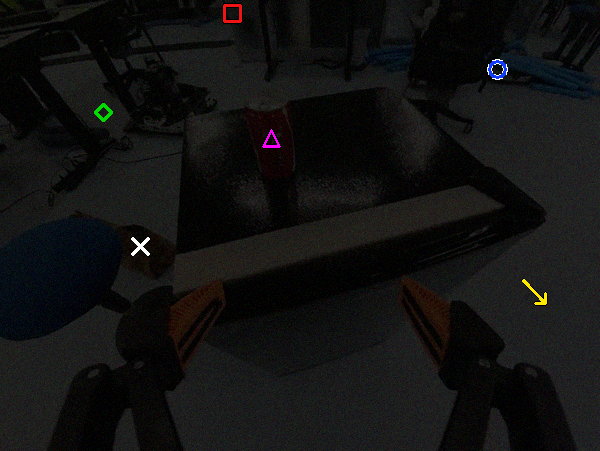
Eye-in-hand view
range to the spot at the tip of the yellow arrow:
1.0 m.
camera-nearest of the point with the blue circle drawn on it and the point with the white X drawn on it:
The point with the white X drawn on it.
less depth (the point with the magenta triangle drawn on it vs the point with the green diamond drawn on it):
The point with the magenta triangle drawn on it.
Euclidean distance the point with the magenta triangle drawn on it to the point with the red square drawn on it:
3.2 m.
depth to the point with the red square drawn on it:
2.4 m.
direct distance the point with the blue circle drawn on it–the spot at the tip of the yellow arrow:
2.6 m.
